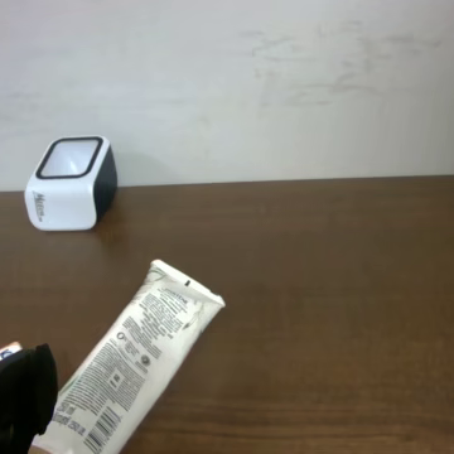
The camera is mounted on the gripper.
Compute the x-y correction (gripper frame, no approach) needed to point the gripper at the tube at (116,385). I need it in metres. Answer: The alignment correction needed for the tube at (116,385) in the gripper's frame is 0.085 metres to the left and 0.129 metres down.
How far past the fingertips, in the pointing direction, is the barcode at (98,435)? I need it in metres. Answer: Something like 0.091 metres.
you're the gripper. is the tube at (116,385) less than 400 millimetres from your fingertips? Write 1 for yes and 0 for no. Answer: 1
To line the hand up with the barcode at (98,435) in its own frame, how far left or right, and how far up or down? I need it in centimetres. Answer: Shift 8.7 centimetres to the left and 13.7 centimetres down.
